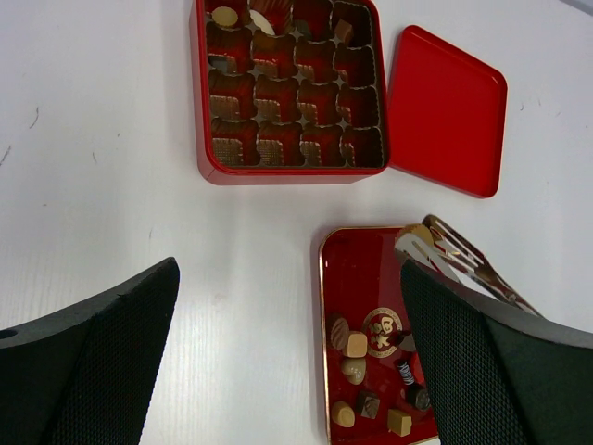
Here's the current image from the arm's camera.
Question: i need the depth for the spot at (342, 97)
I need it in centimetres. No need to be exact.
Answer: ~38 cm

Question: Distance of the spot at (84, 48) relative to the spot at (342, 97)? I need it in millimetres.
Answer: ~244 mm

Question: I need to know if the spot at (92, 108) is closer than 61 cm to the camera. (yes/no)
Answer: yes

